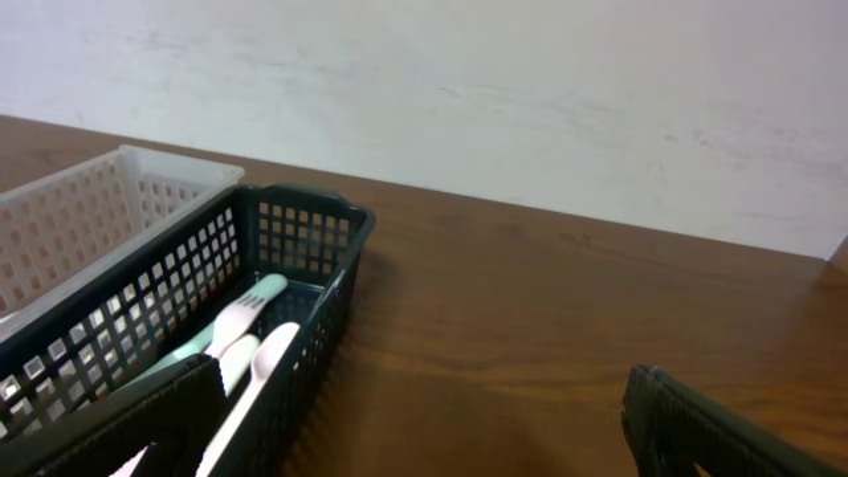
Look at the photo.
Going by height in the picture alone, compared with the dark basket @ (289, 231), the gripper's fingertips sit lower.
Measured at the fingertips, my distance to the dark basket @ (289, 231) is 30.4 centimetres.
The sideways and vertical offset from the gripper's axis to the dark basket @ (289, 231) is 11.5 centimetres left and 8.0 centimetres down.
